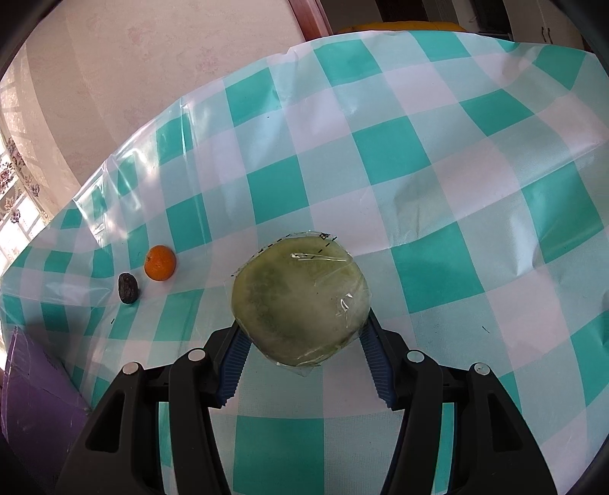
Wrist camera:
I need to know if the spot at 349,166 is closer than 0.5 meters to the camera. Answer yes or no. -> yes
Taking depth into account, what's the distance between the spot at 349,166 and the spot at 313,392? -> Around 0.179 meters, point to point.
If I'm looking through this camera, how far away is the spot at 416,132? -> It's about 0.172 meters away.
